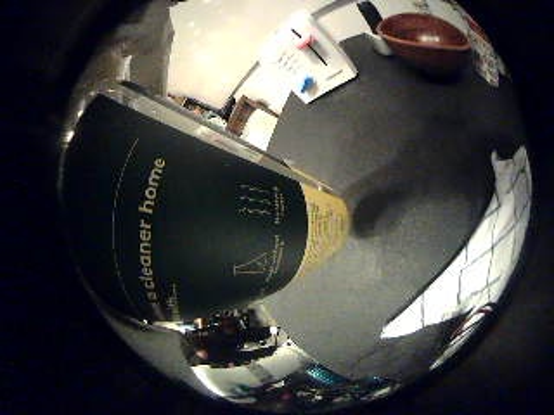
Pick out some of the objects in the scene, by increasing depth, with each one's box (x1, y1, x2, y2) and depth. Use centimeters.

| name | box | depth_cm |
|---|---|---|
| blue plastic object | [300, 76, 315, 93] | 25.3 |
| brown wicker basket | [227, 95, 279, 137] | 95.4 |

